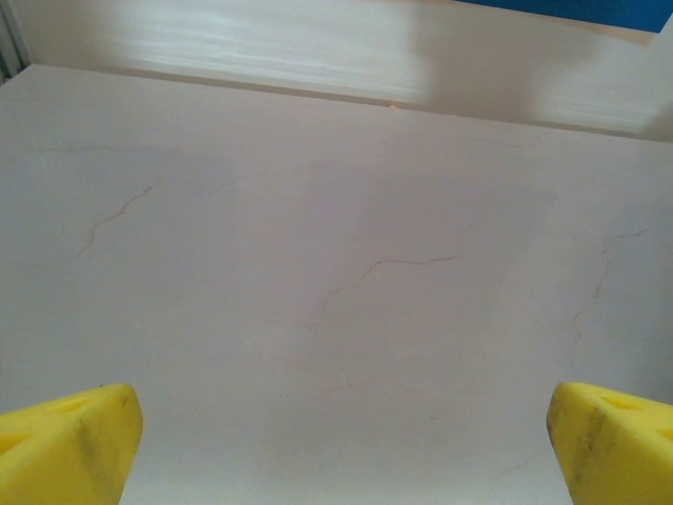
From where this photo was taken, how far away is point 128,225? Answer in millimetres. Leave out the unit. Answer: 324
Please report the distance between the lens and point 460,175. Answer in millimetres. Leave out the unit. Answer: 448
the camera and point 228,135 more than 300 mm apart? True or false? Answer: true
